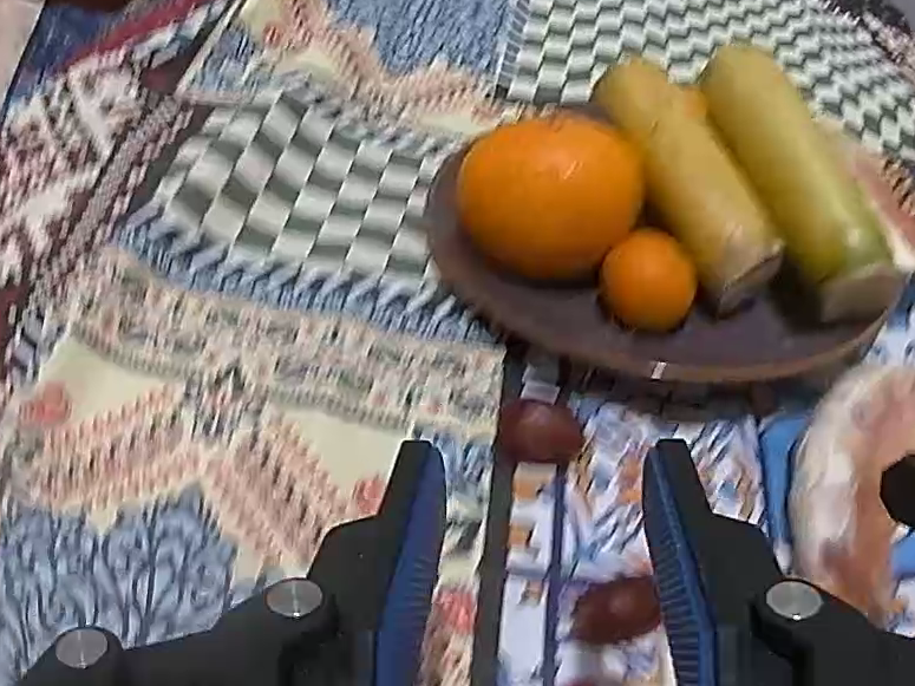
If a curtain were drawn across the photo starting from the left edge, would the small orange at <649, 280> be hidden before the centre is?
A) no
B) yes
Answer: A
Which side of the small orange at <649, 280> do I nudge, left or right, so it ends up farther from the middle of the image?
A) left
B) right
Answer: A
